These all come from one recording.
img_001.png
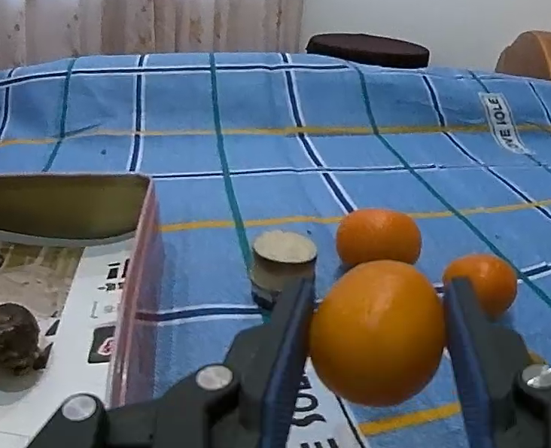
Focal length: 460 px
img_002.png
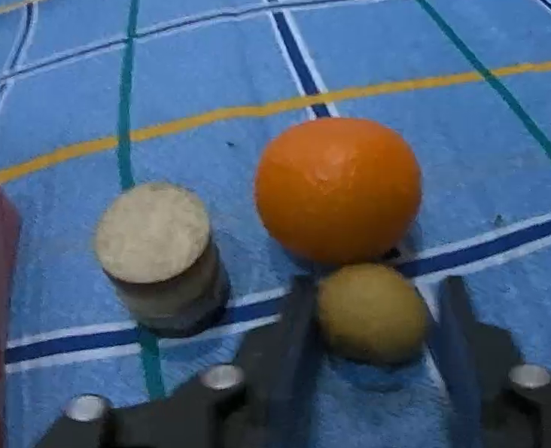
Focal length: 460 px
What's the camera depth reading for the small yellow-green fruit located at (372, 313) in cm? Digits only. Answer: 10.3
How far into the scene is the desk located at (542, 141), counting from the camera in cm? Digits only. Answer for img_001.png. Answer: 45.6
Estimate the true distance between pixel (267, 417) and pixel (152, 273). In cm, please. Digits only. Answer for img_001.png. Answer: 15.0
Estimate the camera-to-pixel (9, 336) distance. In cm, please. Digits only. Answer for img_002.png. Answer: 13.3
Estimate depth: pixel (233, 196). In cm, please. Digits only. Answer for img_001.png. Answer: 32.7
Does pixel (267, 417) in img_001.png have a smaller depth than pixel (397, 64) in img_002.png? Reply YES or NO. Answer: YES
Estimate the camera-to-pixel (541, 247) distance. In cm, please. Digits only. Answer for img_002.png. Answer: 12.9
